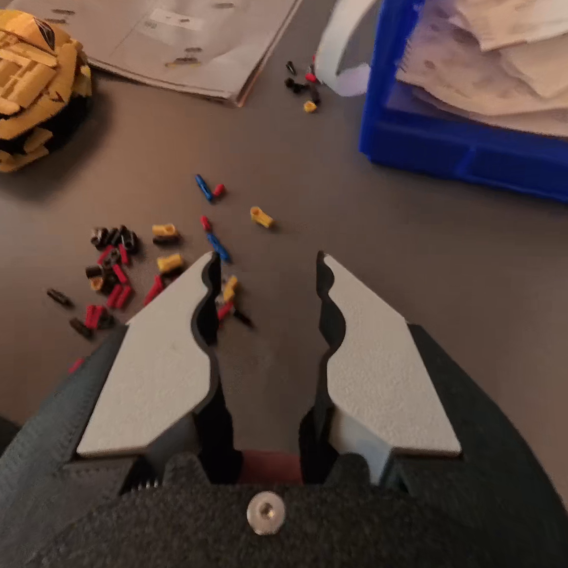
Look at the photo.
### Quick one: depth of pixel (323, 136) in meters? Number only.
0.257

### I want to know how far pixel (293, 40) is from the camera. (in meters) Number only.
0.301

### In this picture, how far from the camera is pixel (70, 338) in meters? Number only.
0.199

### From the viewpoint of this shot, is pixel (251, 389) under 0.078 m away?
No.

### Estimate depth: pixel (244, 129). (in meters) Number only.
0.262

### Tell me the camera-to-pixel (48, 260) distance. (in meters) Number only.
0.220

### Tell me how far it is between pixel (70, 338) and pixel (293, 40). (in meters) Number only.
0.311

